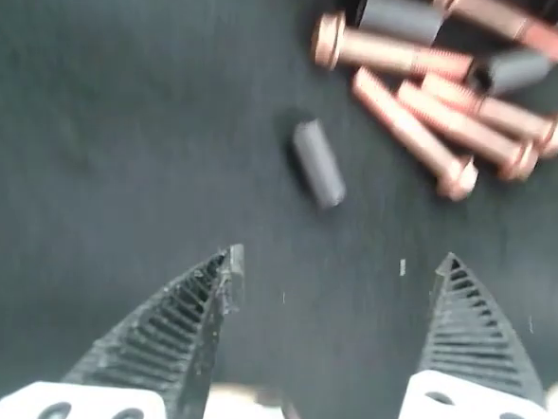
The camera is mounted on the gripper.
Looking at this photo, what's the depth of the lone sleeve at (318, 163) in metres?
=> 0.190 m
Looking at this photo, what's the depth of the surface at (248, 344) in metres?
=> 0.221 m
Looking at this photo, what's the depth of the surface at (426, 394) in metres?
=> 0.077 m
